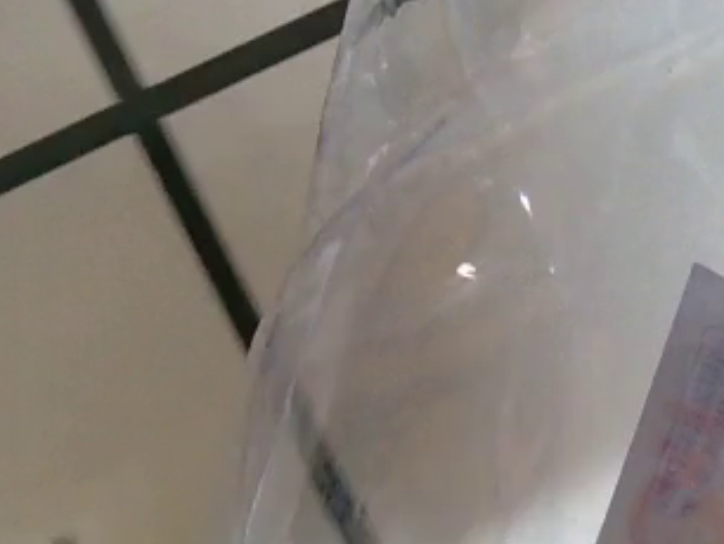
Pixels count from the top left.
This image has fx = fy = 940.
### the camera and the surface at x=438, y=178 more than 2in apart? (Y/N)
Y

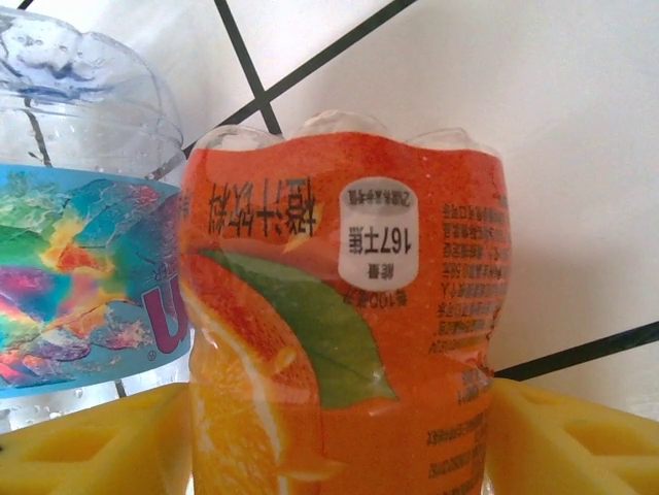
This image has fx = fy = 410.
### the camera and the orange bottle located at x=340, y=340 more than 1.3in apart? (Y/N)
Y

